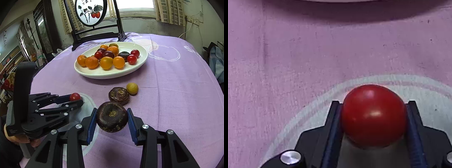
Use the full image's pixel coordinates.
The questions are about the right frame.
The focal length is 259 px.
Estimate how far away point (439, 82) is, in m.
0.141
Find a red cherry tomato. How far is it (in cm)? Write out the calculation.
Position in the image: (373, 121)
Opposite edges: (341, 117), (406, 114)
Apparent size = sqrt((406 - 341)^2 + (117 - 114)^2) = 65 px
Physical size: about 2.9 cm
Distance = focal length * physical size / apparent size = 259 * 2.9 / 65 = 11.6 cm
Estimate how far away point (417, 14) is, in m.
0.172
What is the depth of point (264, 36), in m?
0.157
